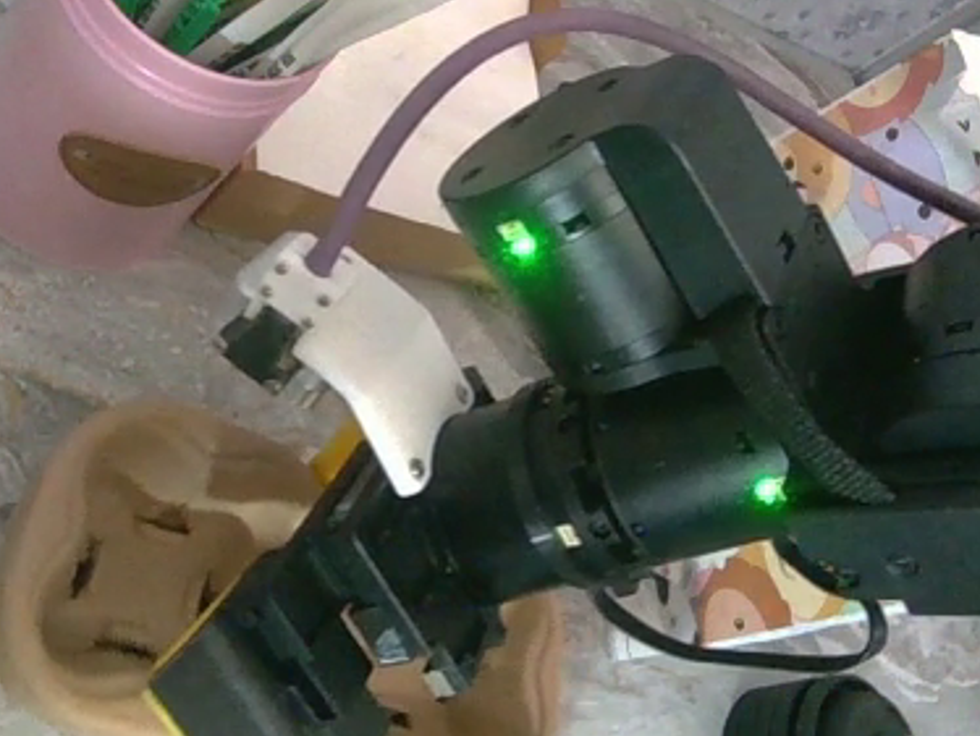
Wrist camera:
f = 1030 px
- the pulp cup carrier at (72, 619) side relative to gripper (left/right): left
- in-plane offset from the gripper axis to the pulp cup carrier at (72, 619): left by 0.137 m / down by 0.181 m
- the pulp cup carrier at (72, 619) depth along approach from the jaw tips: 0.186 m
